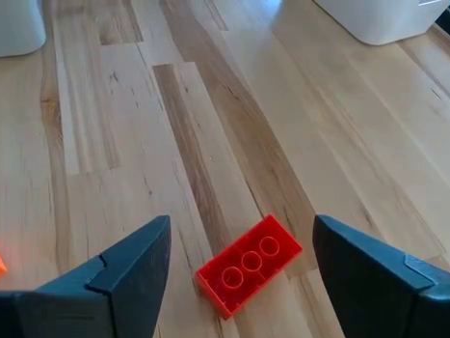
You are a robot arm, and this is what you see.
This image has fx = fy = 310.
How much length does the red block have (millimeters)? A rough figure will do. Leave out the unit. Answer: 65
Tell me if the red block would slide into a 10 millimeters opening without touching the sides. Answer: No
